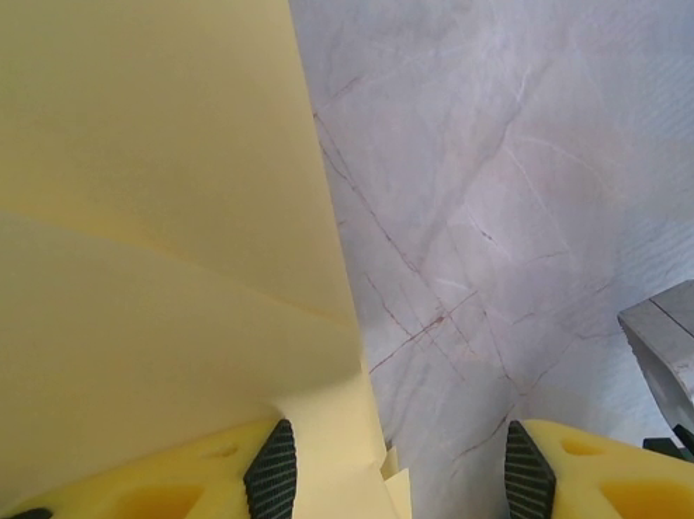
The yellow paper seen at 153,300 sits 4.7 cm from the gripper's fingertips.
